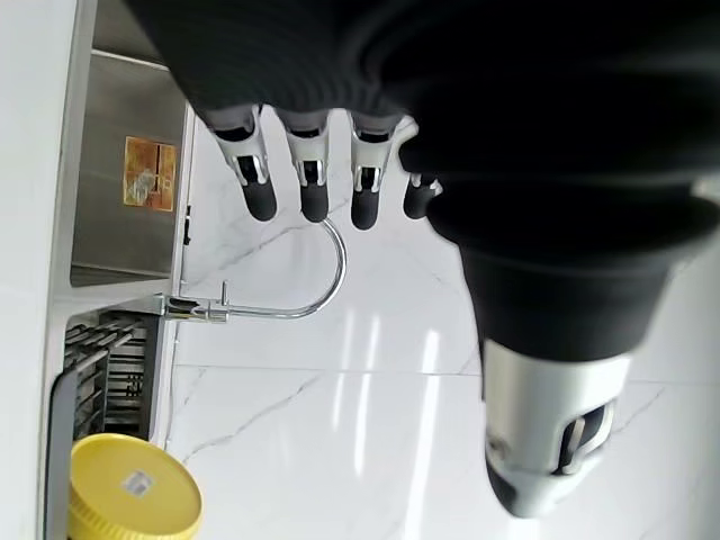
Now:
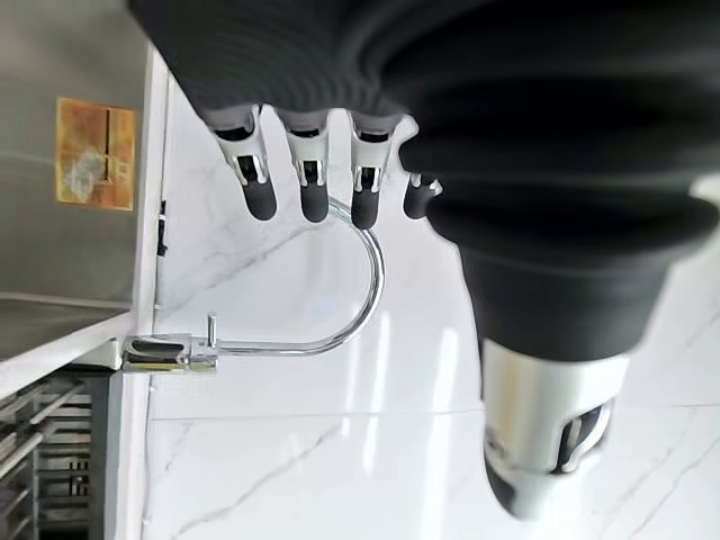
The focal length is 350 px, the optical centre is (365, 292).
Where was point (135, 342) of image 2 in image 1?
[171, 299]
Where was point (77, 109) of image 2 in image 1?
[138, 144]
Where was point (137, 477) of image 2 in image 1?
[165, 405]
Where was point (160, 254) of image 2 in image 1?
[185, 244]
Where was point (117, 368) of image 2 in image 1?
[162, 314]
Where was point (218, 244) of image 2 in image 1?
[227, 238]
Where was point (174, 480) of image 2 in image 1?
[190, 414]
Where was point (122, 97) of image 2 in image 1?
[167, 136]
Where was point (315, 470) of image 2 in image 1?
[297, 412]
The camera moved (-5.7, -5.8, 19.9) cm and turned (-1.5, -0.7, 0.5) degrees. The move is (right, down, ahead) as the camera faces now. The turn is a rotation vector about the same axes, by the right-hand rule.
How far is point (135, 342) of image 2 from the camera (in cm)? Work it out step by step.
In image 1: (171, 299)
Lens distortion: small
Without the rotation = (171, 299) rotated by (1.5, 0.7, -0.5) degrees = (177, 291)
Disparity in y = 291 - 342 = -51 px
Pixels from centre = 291 - 292 = -1 px
Depth = (focal length * move down - pixels from centre * move ahead) / disparity = (350 * (-5.8) - (-1) * 19.9) / (-51) = (-2030 - (-19.9)) / (-51) = -2010.1 / (-51) = 39.4 cm
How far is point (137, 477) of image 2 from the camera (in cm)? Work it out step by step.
In image 1: (165, 405)
Lens distortion: small
Without the rotation = (165, 405) rotated by (1.5, 0.7, -0.5) degrees = (173, 396)
Disparity in y = 396 - 477 = -81 px
Pixels from centre = 396 - 292 = 104 px
Depth = (focal length * move down - pixels from centre * move ahead) / disparity = (350 * (-5.8) - 104 * 19.9) / (-81) = (-2030 - 2069.6) / (-81) = -4099.6 / (-81) = 50.6 cm
